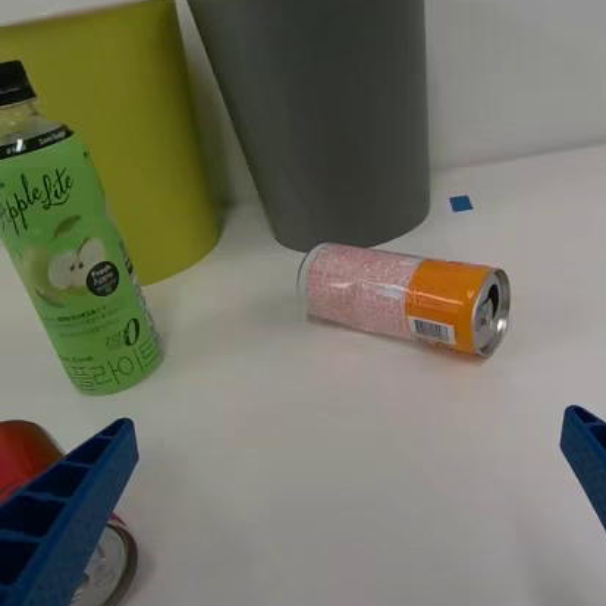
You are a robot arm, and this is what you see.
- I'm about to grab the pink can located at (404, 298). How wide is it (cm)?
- 5.2 cm
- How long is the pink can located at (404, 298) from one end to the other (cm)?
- 14.0 cm
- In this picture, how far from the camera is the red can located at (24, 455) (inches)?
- 10.5 in
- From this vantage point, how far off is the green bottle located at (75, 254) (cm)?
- 33.5 cm
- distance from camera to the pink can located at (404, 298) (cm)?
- 34.8 cm
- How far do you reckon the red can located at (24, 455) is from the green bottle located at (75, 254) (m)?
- 0.117 m
